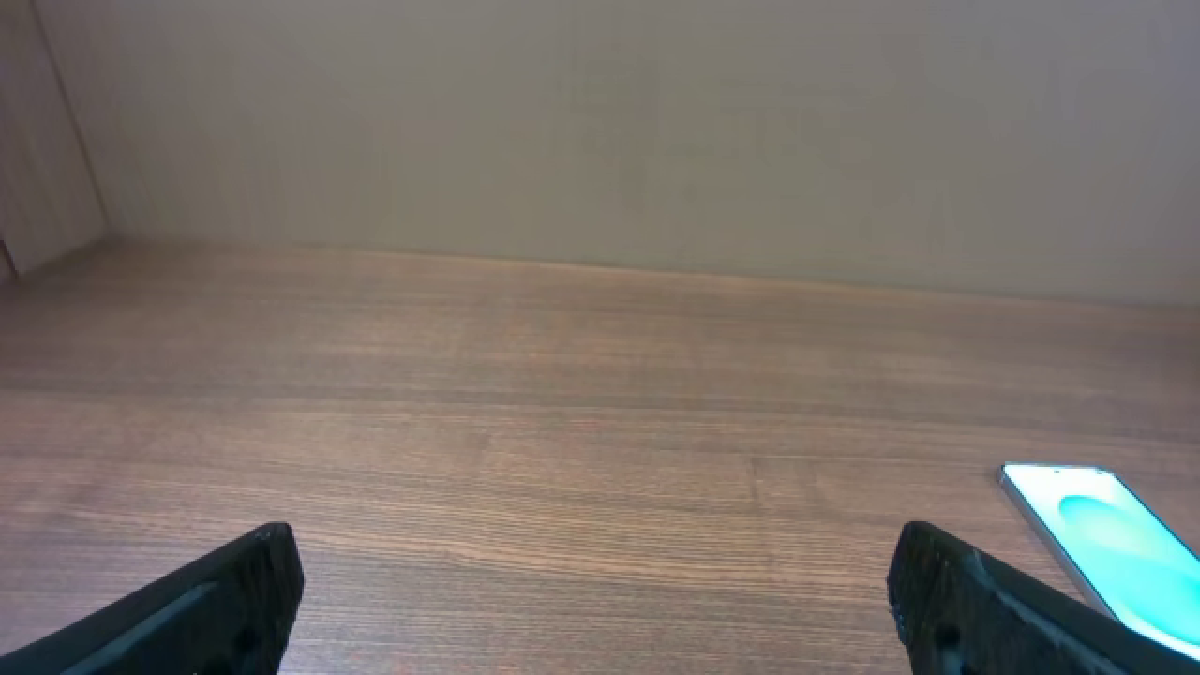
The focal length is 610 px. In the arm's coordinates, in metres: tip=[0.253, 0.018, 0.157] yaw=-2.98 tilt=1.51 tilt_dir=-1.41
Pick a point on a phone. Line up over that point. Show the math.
Phone: pixel (1131, 563)
Where the gripper would land: below the picture
Offset right in the picture ~ 0.290 m
Offset up in the picture ~ 0.150 m
Picture right, in the arm's axes = (cos(yaw), sin(yaw)) = (cos(-2.98), sin(-2.98)) = (-0.987, -0.161)
Picture up, in the arm's axes = (-sin(yaw), cos(yaw)) = (0.161, -0.987)
Move = offset right * picture right + offset up * picture up = 0.290 * (-0.987, -0.161) + 0.150 * (0.161, -0.987) = (-0.262, -0.195) m
Target = tip + move = (0.253, 0.018) + (-0.262, -0.195) = (-0.009, -0.177) m
Length of the move = sqrt((-0.262)**2 + (-0.195)**2) = 0.327 m
Lined up to begin with (within 0.02 m)? 0.327 >= 0.02, so no
